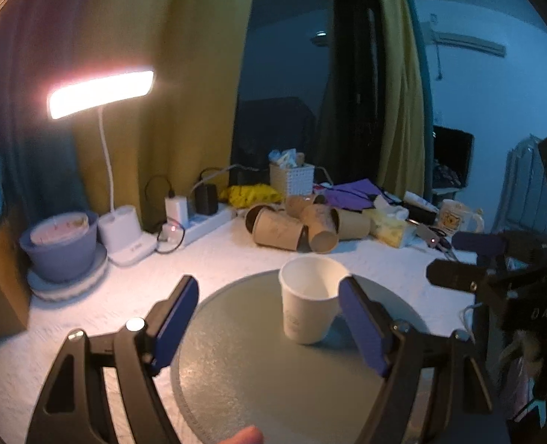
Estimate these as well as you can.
Q1. Hey, which is nearer the camera, the spot at pixel x=349, y=76 or the spot at pixel x=305, y=227?
A1. The spot at pixel x=305, y=227

Q2. Which one's nearer, the spot at pixel x=399, y=71 or the spot at pixel x=101, y=219?
A2. The spot at pixel x=101, y=219

Q3. Tell me if the spot at pixel x=201, y=89 is beyond 0.2 m from the camera.
A3. Yes

Q4. In this picture, how far from the camera is the spot at pixel x=158, y=225 (metres)?
A4. 0.475 m

